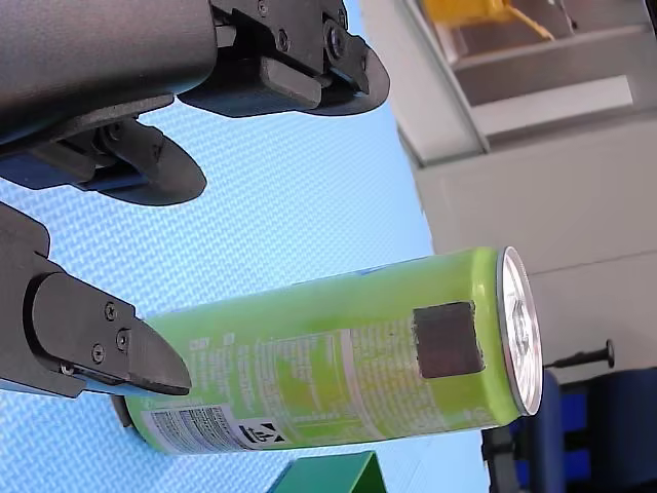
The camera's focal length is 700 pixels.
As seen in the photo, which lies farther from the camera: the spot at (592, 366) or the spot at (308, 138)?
It would be the spot at (592, 366).
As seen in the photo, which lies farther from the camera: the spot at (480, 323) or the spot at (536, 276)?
It would be the spot at (536, 276).
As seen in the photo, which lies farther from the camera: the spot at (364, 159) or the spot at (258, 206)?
It would be the spot at (364, 159).
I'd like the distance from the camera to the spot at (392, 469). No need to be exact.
0.46 m from the camera.
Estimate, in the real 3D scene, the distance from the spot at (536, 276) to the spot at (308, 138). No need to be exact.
~2.12 m
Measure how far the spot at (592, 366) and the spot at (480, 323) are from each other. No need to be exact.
About 2.41 m.
